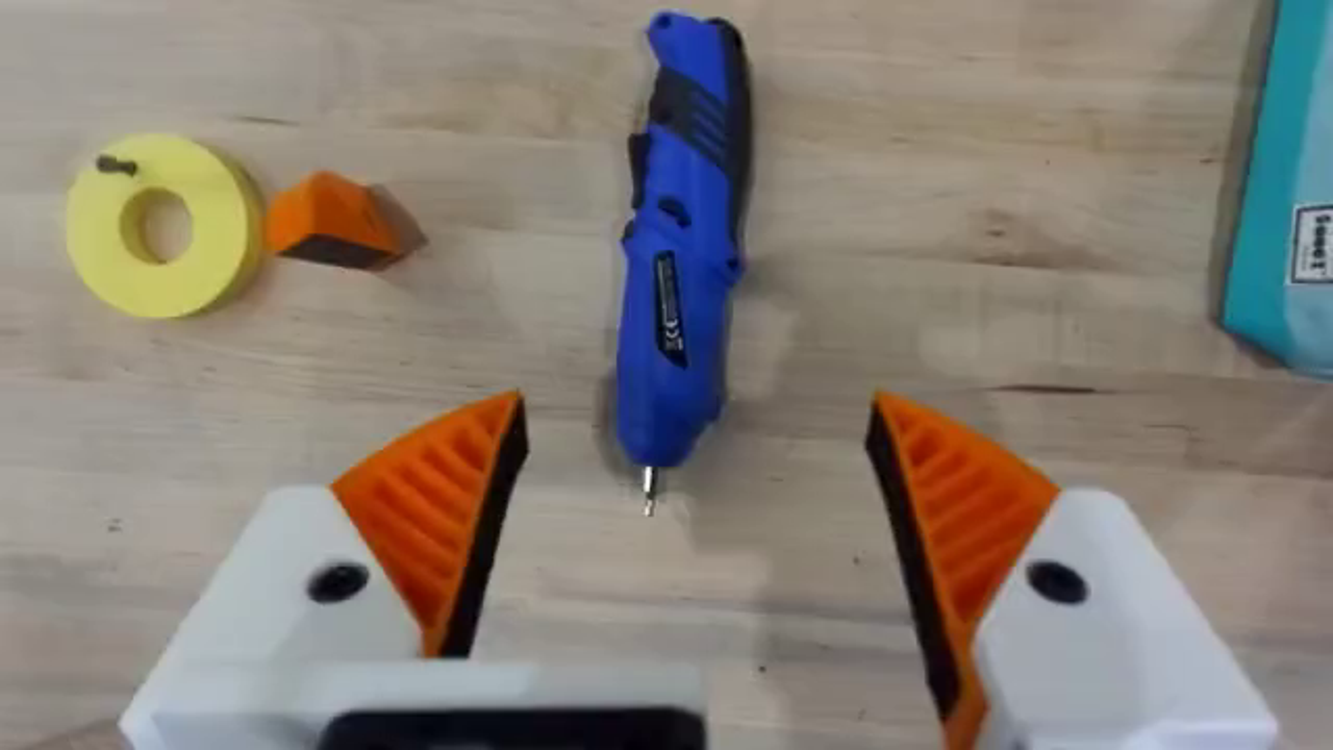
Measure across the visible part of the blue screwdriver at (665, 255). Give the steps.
Real size: about 5.4 cm
Edges: (622, 253), (743, 261)
Size in the image = sqrt((743 - 622)^2 + (261 - 253)^2) = 121 px
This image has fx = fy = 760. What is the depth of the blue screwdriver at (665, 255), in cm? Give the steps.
Depth = focal length * real size / size in the image = 760 * 5.4 / 121 = 33.9 cm
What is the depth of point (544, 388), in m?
0.378
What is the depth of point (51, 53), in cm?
37.7
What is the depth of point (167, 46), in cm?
37.6
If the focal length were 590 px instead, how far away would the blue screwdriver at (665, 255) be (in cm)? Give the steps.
Depth = focal length * real size / size in the image = 590 * 5.4 / 121 = 26.3 cm
